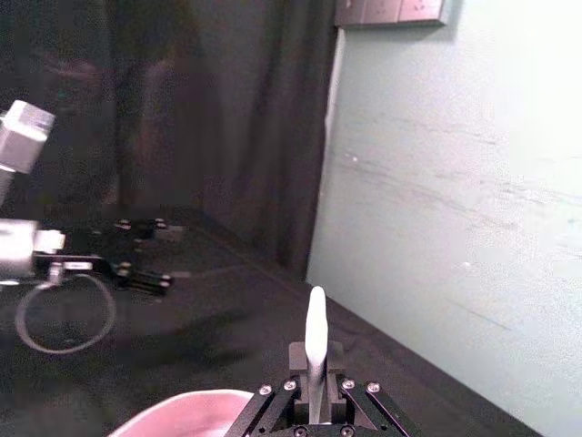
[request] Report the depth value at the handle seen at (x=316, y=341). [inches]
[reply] about 5.7 inches
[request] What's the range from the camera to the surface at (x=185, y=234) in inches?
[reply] about 29.9 inches
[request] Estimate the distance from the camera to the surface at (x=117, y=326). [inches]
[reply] about 17.8 inches
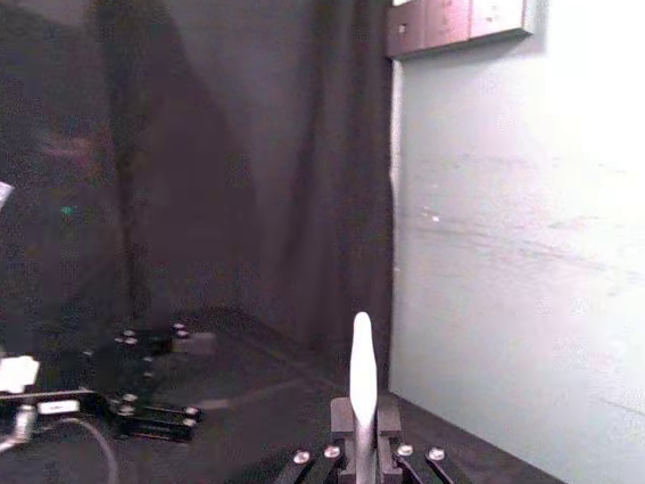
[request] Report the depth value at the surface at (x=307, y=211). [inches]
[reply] about 34.4 inches
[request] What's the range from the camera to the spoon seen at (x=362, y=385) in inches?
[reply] about 5.9 inches
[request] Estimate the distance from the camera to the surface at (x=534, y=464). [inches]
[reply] about 28.5 inches
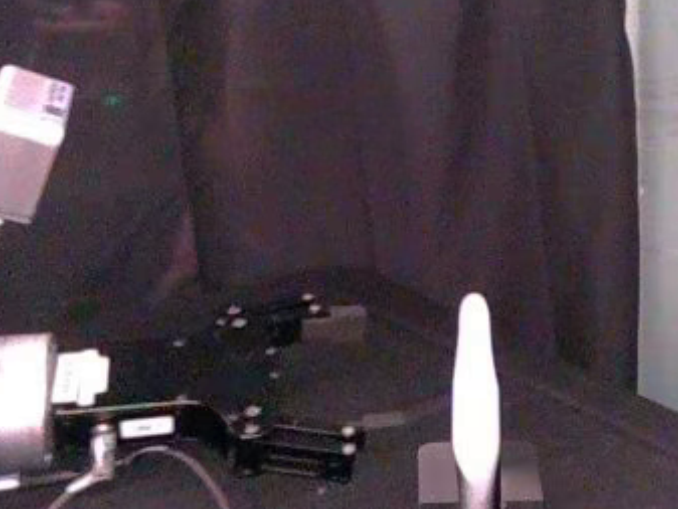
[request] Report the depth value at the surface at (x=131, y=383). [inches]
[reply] about 14.7 inches
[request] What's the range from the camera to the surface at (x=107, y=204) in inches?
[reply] about 32.0 inches
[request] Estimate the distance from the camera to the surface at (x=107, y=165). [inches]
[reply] about 31.6 inches
